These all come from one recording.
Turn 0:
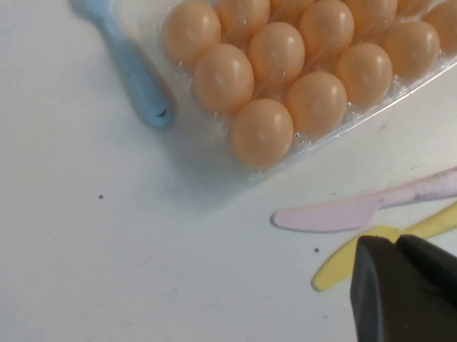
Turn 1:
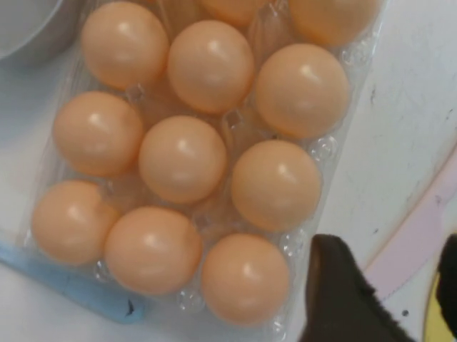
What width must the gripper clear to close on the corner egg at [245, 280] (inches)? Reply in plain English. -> The corner egg at [245, 280] measures 1.7 inches across.
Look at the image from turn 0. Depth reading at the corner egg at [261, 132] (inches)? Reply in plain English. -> The picture puts the corner egg at [261, 132] at a depth of 11.1 inches.
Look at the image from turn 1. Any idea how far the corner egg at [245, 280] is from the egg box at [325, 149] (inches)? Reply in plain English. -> The actual distance between the corner egg at [245, 280] and the egg box at [325, 149] is close to 3.6 inches.
